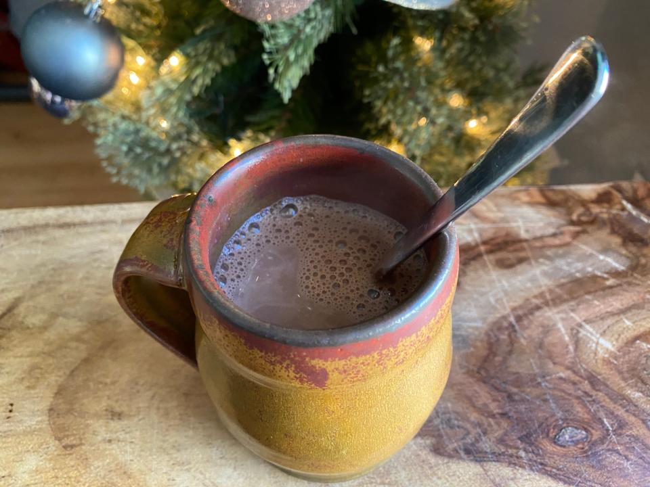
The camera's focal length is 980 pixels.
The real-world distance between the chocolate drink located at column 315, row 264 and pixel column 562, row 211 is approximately 15.1 centimeters.
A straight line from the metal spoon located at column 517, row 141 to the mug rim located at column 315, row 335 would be 8.3 centimeters long.
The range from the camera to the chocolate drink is 35.7 centimeters.
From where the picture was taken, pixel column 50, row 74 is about 45.0 centimeters away.
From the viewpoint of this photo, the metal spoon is 29.0 centimeters away.
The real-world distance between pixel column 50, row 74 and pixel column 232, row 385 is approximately 20.4 centimeters.
